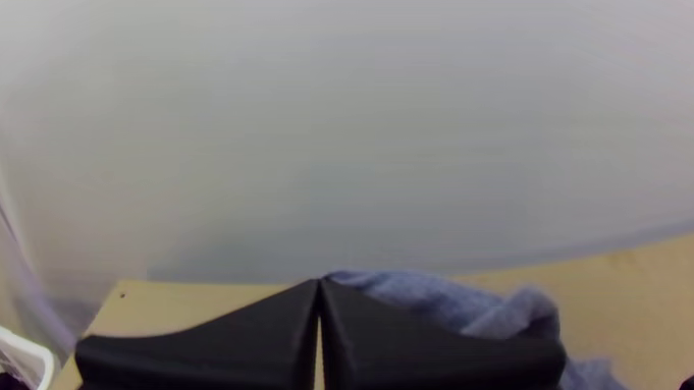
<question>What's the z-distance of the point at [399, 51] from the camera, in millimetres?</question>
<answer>Depth: 309 mm.</answer>
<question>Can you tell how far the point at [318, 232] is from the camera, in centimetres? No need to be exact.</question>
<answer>41 cm or so.</answer>
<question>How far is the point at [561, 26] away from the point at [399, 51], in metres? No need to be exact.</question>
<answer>Straight line: 0.18 m.</answer>
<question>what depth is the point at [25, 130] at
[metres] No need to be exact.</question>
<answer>About 0.33 m.</answer>
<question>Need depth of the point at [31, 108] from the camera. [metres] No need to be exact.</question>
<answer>0.32 m, roughly.</answer>
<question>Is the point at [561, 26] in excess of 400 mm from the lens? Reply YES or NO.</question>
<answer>NO</answer>
